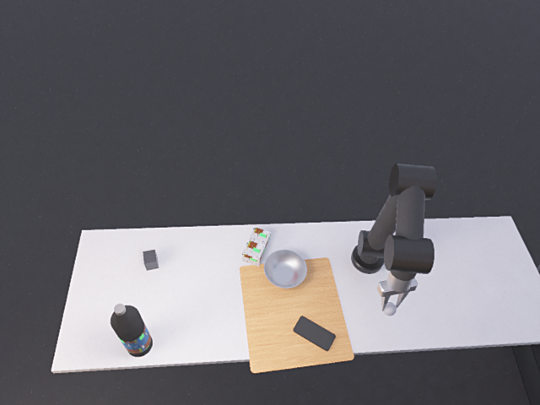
From where the picture was taken, the box located at x=256, y=246 is about 166 cm away.
The block located at x=150, y=260 lies at roughly 162 cm from the camera.
Between the bottle located at x=131, y=330 and the phone located at x=314, y=333, the one that lies farther from the camera is the phone.
Judging by eye, point x=268, y=259 is 166 cm from the camera.
Measured in 3D, the distance from the bottle located at x=131, y=330 to the phone located at x=314, y=333 is 63 cm.
As the crow flies, the block located at x=150, y=260 to the box located at x=256, y=246 is 40 cm.
